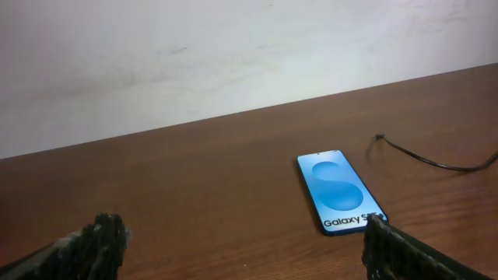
With respect to the fingers, the phone is located on the right.
The along-axis distance from the fingertips to the phone works out to 182 millimeters.
